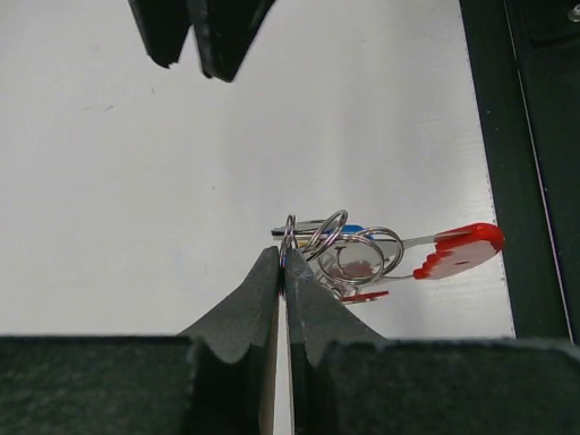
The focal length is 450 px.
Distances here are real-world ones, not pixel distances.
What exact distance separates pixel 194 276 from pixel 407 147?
238 mm

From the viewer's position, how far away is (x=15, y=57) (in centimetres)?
64.8

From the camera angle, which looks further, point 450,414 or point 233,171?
point 233,171

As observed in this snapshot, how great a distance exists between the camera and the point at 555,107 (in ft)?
1.12

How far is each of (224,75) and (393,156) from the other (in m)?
0.27

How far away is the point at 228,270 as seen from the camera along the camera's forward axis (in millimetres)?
430

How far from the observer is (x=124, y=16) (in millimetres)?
569

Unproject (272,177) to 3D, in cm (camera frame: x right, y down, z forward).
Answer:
(-1.7, -3.9, 43.2)

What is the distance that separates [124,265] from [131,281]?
0.02 metres

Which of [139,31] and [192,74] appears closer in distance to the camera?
[139,31]

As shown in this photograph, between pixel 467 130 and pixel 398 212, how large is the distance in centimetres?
8.9

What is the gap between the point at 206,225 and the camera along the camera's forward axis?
451 millimetres

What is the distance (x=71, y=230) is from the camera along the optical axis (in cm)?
52.6

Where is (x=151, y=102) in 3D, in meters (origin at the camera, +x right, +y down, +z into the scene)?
(-0.163, -0.135, 0.517)

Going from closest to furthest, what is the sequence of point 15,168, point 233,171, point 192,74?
point 233,171 → point 192,74 → point 15,168

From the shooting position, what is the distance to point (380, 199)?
386 mm

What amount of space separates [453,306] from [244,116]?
27.2 centimetres

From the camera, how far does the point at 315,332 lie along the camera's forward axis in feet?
0.26

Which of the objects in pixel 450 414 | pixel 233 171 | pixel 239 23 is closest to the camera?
pixel 450 414

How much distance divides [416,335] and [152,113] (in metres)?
0.37

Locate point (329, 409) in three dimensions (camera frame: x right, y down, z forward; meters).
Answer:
(0.003, 0.016, 0.038)

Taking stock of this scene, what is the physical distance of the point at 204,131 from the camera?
47.8 centimetres

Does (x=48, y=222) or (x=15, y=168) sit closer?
(x=48, y=222)
